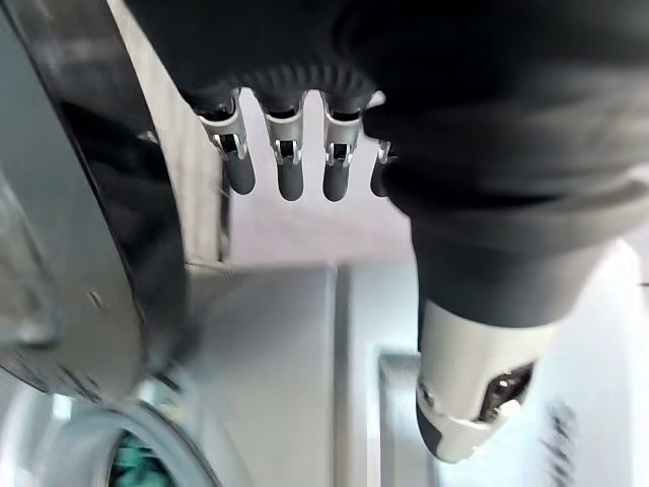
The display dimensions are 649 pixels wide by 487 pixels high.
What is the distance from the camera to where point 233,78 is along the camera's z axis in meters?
0.073

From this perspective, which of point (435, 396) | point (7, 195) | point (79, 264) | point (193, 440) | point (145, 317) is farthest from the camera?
point (193, 440)

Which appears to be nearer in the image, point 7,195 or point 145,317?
point 7,195

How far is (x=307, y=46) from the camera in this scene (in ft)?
0.190

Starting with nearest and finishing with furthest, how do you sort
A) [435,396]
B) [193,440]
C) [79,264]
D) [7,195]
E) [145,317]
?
[435,396], [7,195], [79,264], [145,317], [193,440]

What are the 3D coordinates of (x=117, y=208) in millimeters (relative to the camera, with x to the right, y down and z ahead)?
(-92, -23, 138)

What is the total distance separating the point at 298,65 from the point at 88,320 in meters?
0.180

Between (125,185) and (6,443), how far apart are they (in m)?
0.497

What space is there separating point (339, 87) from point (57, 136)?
0.105 m

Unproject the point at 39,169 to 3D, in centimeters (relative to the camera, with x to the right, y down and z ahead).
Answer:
(-10.8, -3.4, 11.7)

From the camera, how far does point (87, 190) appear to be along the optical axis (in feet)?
0.412

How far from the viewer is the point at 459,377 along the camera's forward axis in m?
0.079

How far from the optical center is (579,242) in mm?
54

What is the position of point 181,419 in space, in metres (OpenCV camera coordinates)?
(-0.130, 0.138, 0.275)

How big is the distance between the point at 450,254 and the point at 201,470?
0.951ft

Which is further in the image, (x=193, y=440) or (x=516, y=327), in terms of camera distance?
(x=193, y=440)

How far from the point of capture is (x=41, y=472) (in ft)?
1.240

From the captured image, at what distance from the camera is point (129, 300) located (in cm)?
16.5

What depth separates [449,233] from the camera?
6.0cm

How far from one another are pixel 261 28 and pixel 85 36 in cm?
9.4

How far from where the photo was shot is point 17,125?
0.106m

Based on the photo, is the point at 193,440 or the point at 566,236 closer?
the point at 566,236
